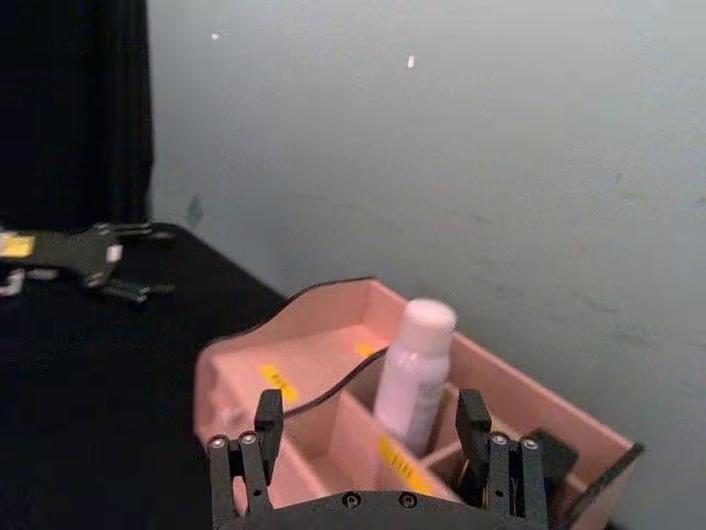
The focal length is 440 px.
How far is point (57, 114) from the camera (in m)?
0.86
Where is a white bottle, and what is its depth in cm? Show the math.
Pixel: (417, 361)
Opposite edges: (396, 436), (435, 301)
Size in pixels = √((435 - 396)² + (436 - 301)²) = 141 px
Actual size ≈ 9.9 cm
Depth = focal length · actual size / size in pixels = 440 · 9.9 / 141 = 30.9 cm
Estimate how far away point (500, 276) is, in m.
0.44
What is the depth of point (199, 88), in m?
0.81
